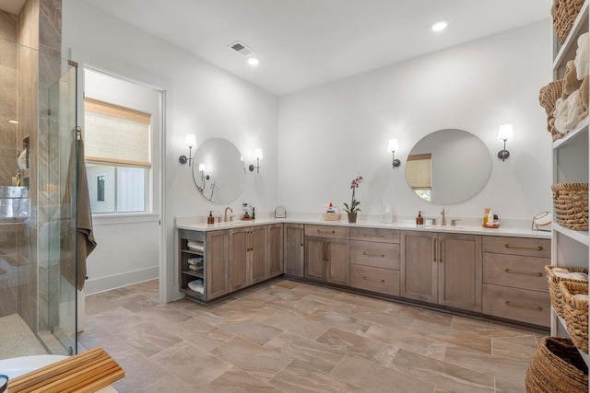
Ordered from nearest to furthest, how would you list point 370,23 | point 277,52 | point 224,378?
1. point 224,378
2. point 370,23
3. point 277,52

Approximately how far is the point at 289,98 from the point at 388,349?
158 inches

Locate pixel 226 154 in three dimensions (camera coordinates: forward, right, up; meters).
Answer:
(4.04, -0.99, 0.61)

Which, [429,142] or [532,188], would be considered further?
[429,142]

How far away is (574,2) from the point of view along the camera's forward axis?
1188 millimetres

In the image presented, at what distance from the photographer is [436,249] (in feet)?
9.91

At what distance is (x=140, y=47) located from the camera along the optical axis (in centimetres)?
306

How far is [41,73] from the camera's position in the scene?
232cm

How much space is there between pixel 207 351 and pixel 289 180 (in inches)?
120

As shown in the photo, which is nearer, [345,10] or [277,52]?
[345,10]

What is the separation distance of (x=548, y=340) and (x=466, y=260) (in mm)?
1484

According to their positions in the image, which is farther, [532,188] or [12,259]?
[532,188]

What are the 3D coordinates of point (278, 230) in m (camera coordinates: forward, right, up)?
(4.18, -0.24, -0.51)

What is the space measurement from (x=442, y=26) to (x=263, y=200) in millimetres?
3281

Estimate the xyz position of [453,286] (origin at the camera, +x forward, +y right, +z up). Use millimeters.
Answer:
(2939, 1657, -947)

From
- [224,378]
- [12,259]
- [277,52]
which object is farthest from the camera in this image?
[277,52]

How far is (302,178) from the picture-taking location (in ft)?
15.3

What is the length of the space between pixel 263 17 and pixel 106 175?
305cm

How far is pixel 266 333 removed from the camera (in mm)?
2539

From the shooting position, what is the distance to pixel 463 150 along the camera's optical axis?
3.34 metres

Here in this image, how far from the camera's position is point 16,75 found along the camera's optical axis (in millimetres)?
2602

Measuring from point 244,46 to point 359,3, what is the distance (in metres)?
1.42

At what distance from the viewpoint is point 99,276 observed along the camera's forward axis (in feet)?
12.1
